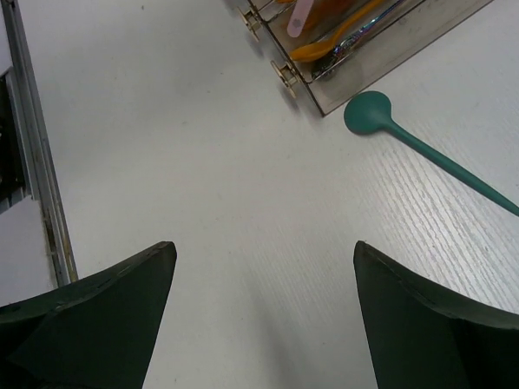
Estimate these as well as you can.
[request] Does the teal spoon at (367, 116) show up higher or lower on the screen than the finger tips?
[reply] higher
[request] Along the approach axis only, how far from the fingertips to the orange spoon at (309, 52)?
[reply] approximately 24.5cm
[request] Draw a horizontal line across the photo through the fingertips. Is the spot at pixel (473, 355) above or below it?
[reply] below
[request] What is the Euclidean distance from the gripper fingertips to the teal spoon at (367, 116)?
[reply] approximately 20.5cm
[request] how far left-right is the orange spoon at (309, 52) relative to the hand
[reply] right by 3.5cm
